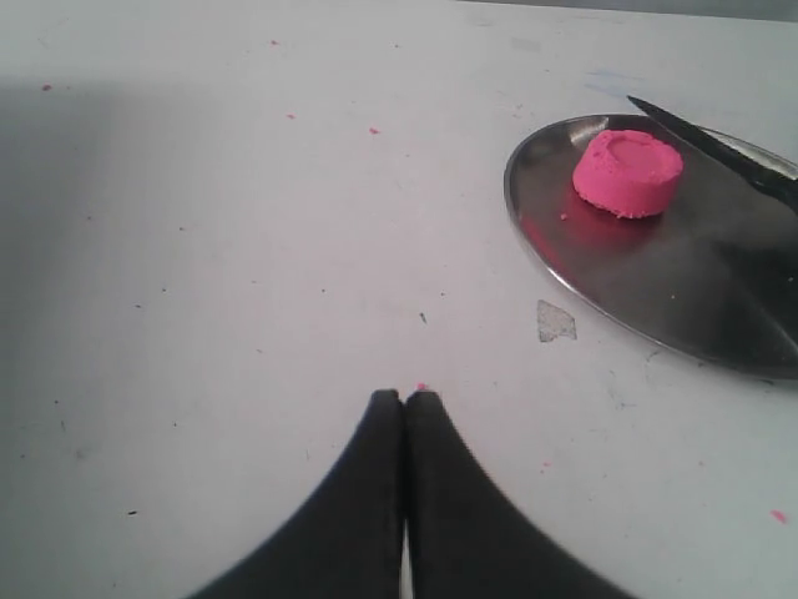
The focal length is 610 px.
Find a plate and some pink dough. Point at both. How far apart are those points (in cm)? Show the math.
Plate: at (700, 277), depth ≈ 37.6 cm
Pink dough: at (627, 171), depth ≈ 39.8 cm
Offset in the image plane ≈ 7.7 cm
Depth offset = 39.8 - 37.6 = 2.2 cm
Distance = √(offset in the image plane² + depth offset²) = √(7.7² + 2.2²) = 8.0 cm
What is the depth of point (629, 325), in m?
0.322
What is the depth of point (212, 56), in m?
0.516
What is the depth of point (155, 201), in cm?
36.4
